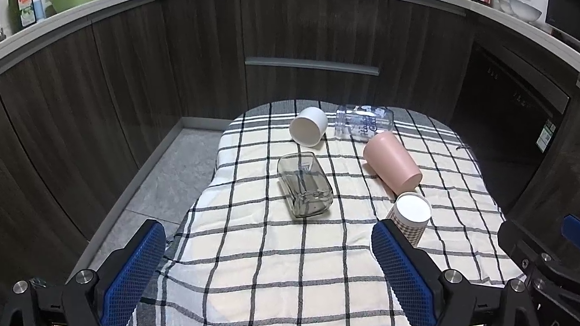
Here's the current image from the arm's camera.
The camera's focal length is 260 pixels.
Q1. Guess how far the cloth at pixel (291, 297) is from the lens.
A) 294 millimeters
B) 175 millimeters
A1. A

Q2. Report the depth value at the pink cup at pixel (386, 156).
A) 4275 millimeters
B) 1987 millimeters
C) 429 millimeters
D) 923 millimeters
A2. C

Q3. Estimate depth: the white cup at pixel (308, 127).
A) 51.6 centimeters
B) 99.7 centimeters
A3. A

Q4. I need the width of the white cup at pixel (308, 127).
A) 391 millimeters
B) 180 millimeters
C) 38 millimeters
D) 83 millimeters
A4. D

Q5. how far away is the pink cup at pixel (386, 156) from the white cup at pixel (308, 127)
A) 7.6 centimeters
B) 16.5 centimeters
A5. B

